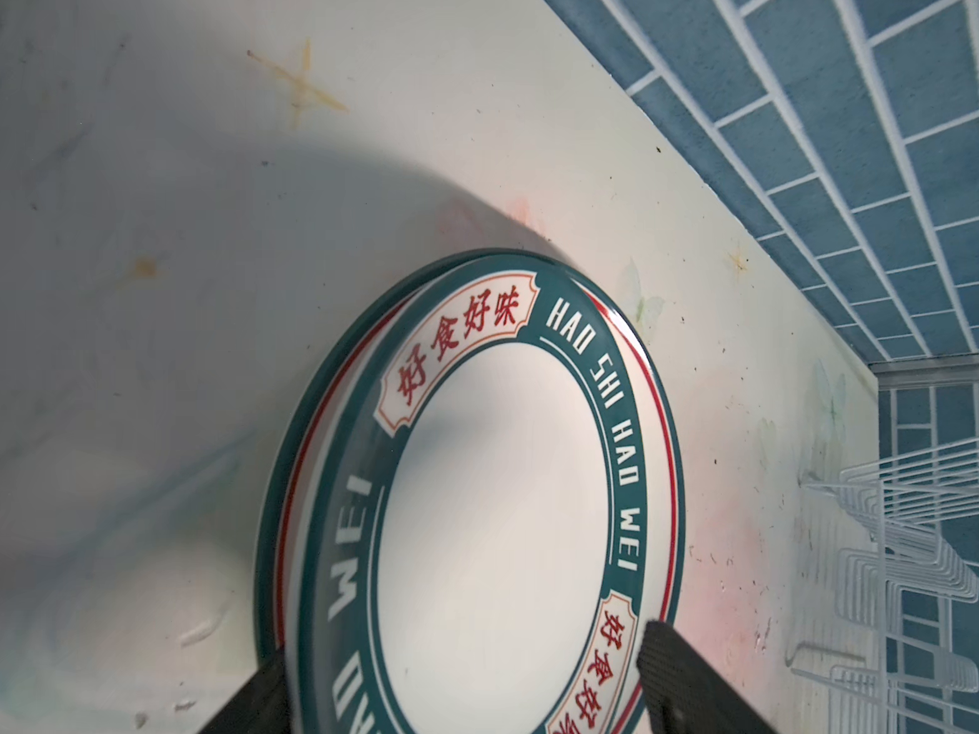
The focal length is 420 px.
Prompt: The round lettered plate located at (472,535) sideways from the fingers: how far?
Response: left 0.1cm

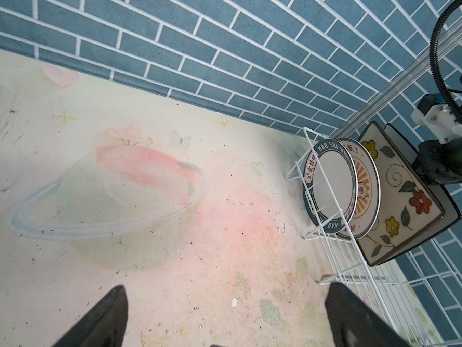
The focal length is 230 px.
Prompt: The plate located at (334,157) sideways from the fingers: how far?
Response: right 22.6cm

